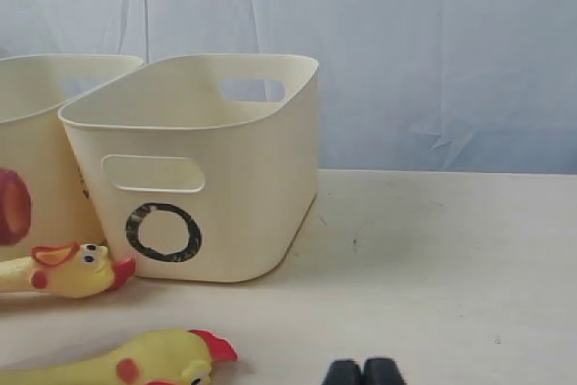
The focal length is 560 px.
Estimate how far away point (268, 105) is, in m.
0.63
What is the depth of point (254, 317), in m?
0.45
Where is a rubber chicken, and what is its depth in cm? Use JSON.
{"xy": [72, 270], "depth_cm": 44.7}
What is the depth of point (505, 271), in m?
0.50
